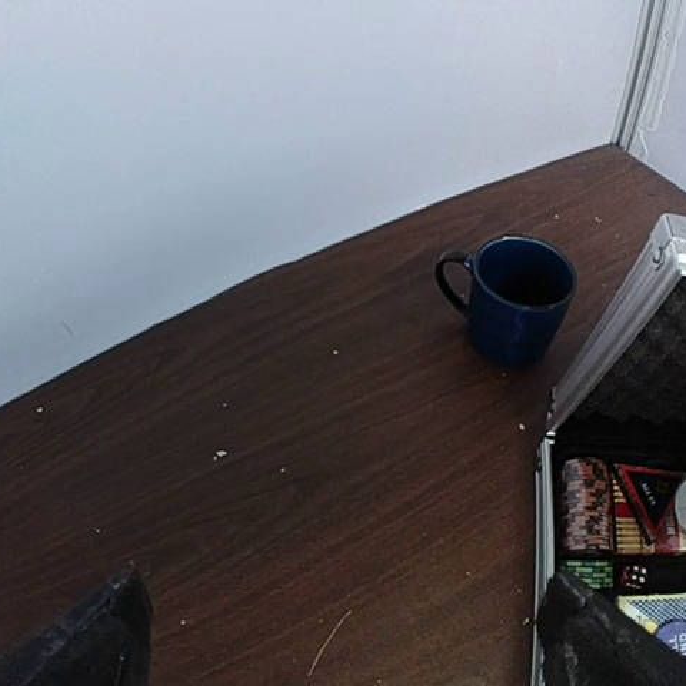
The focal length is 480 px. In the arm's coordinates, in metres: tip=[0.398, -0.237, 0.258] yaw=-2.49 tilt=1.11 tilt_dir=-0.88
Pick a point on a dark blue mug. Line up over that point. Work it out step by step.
Dark blue mug: at (522, 279)
Going straight down, the gripper lands at: (370, 663)
Gap right in the image ≈ 0.150 m
Gap up in the image ≈ 0.302 m
Image right, in the arm's axes = (cos(yaw), sin(yaw)) = (cos(-2.49), sin(-2.49)) = (-0.795, -0.606)
Image up, in the arm's axes = (-sin(yaw), cos(yaw)) = (0.606, -0.795)
Move = gap right × image right + gap up × image up = 0.150 × (-0.795, -0.606) + 0.302 × (0.606, -0.795) = (0.064, -0.331) m
Goal = tip + move = (0.398, -0.237) + (0.064, -0.331) = (0.462, -0.568) m
Distance to move = √(0.064² + (-0.331)²) = 0.337 m
Lined up already (within 0.02 m)? 0.337 ≥ 0.02, so no
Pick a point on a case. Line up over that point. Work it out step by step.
Case: at (672, 386)
Going straight down, the gripper lands at: (370, 663)
Gap right in the image ≈ 0.212 m
Gap up in the image ≈ 0.140 m
Image right, in the arm's axes = (cos(yaw), sin(yaw)) = (cos(-2.49), sin(-2.49)) = (-0.795, -0.606)
Image up, in the arm's axes = (-sin(yaw), cos(yaw)) = (0.606, -0.795)
Move = gap right × image right + gap up × image up = 0.212 × (-0.795, -0.606) + 0.140 × (0.606, -0.795) = (-0.084, -0.240) m
Goal = tip + move = (0.398, -0.237) + (-0.084, -0.240) = (0.314, -0.477) m
Distance to move = √((-0.084)² + (-0.240)²) = 0.254 m
Lined up already (within 0.02 m)? 0.254 ≥ 0.02, so no
